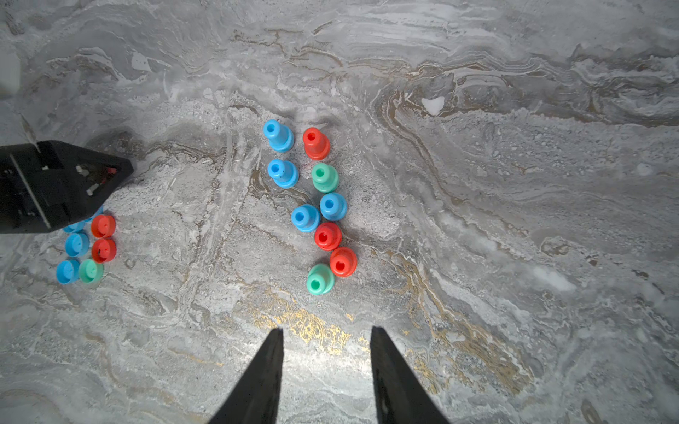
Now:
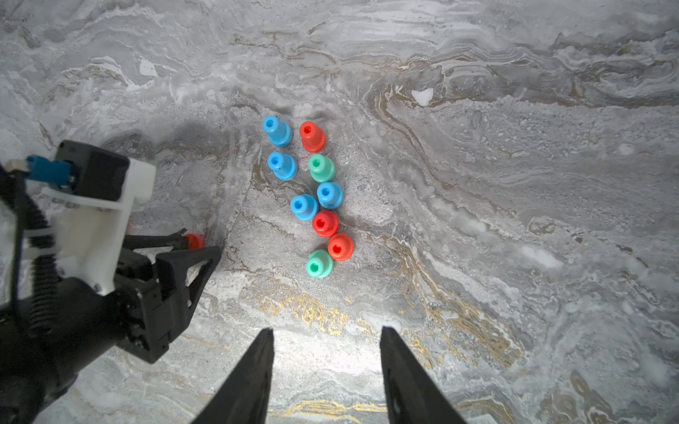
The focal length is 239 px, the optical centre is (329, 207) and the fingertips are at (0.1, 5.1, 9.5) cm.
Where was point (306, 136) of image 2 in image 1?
[310, 143]
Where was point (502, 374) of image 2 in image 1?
[509, 401]
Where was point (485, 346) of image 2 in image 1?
[493, 371]
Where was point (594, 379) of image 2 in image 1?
[606, 409]
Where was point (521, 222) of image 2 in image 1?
[534, 242]
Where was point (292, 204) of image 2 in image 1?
[293, 215]
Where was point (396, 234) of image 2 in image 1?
[401, 249]
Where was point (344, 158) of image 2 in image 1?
[348, 166]
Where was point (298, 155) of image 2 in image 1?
[299, 162]
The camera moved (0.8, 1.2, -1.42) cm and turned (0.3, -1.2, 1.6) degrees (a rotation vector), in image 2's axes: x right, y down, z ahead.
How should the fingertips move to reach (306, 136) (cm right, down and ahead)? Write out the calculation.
In image 1: (310, 143)
Lens distortion: small, but non-square pixels can throw off triangulation
Depth by eye ≈ 23.3 cm
Right of the camera ≈ -2.2 cm
Down from the camera ≈ -6.4 cm
From the fingertips = (right, down, depth) - fingertips = (-2.2, -6.4, 23.3) - (0.1, 5.1, 9.5) = (-2.3, -11.5, 13.8) cm
Would the fingertips close on that exact spot? no
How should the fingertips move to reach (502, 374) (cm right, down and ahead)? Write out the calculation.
In image 1: (509, 401)
Lens distortion: small
Without the rotation = (509, 401) rotated by (-0.3, 1.2, -1.6) degrees = (523, 401)
Parallax in y = 401 - 374 = 27 px
Pixels from centre = 401 - 207 = 194 px
Depth = (focal length × move down - pixels from centre × move ahead) / parallax = (239 × 1.2 - 194 × (-1.42)) / 27 = (286.8 - (-275.48)) / 27 = 562.28 / 27 = 20.8 cm
Right of the camera ≈ 15.1 cm
Down from the camera ≈ 13.7 cm
From the fingertips = (right, down, depth) - fingertips = (15.1, 13.7, 20.8) - (0.1, 5.1, 9.5) = (15.0, 8.6, 11.3) cm
Would the fingertips close on that exact spot? no
